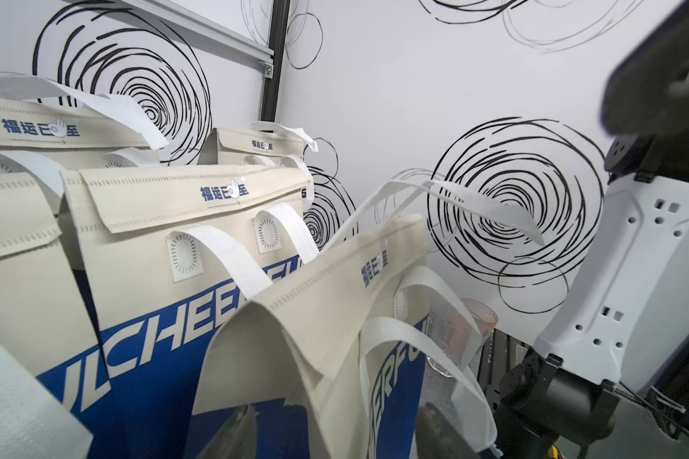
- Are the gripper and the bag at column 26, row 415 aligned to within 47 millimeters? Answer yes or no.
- No.
